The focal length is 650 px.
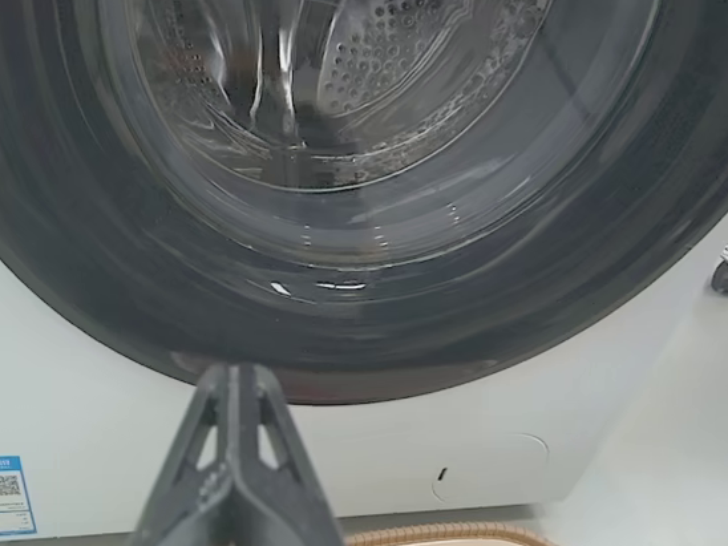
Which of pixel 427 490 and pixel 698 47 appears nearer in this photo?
pixel 698 47

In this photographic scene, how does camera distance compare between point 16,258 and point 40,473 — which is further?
point 40,473

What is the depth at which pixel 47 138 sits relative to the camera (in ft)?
1.11

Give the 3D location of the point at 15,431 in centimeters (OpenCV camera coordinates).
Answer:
(-27.2, 12.2, 45.8)

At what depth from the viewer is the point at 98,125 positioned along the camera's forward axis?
0.35m

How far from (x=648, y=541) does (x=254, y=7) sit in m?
0.74

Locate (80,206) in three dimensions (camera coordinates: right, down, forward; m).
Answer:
(-0.162, -0.040, 0.359)

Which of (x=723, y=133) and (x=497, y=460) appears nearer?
(x=723, y=133)

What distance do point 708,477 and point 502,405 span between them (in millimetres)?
514

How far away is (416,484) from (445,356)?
199 mm

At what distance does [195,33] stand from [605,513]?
2.388 feet

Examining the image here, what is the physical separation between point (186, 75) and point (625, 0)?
25.0 cm

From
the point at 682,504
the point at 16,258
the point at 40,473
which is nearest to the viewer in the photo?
the point at 16,258

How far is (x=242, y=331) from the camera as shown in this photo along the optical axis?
423mm

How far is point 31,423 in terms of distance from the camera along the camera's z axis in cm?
45.8

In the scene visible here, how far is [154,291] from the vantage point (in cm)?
39.5

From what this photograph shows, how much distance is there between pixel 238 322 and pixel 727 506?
0.77m

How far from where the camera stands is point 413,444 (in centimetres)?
57.7

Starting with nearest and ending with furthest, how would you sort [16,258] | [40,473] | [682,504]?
1. [16,258]
2. [40,473]
3. [682,504]

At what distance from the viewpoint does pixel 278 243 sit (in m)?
0.43

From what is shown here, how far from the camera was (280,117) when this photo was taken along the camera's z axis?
0.43 meters

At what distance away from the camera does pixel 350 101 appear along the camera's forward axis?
0.44 metres

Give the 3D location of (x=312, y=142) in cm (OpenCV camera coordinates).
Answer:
(-3.4, -8.4, 44.0)
